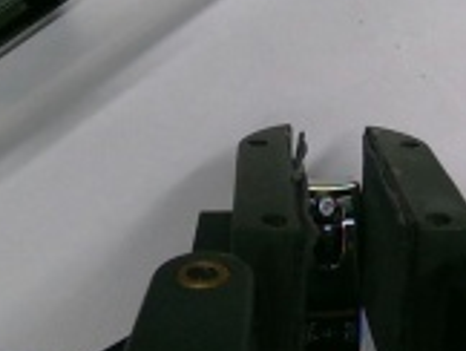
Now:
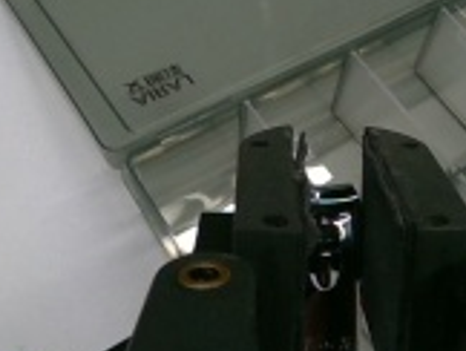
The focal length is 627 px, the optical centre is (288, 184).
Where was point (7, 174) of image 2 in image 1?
out of view
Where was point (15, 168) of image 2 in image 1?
out of view
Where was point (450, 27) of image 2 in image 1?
out of view
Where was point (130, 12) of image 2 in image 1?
out of view
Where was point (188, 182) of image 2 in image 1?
out of view
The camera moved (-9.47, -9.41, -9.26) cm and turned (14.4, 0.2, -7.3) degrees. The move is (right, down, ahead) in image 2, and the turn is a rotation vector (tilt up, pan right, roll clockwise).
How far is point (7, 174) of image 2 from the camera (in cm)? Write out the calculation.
Same point in image 1: out of view, so can't triangulate
Estimated depth ≈ 24.7 cm
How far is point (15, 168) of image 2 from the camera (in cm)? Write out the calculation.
Same point in image 1: out of view, so can't triangulate
Estimated depth ≈ 24.9 cm
